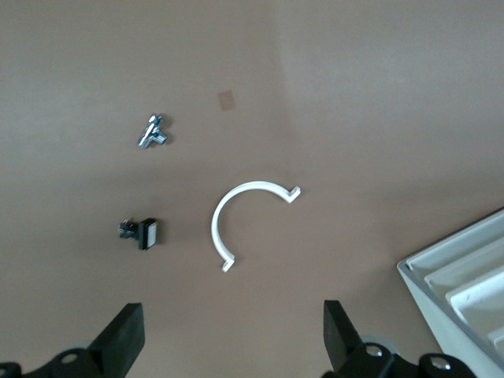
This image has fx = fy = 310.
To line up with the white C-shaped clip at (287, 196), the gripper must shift right.
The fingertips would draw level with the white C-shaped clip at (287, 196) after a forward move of 36.2cm.
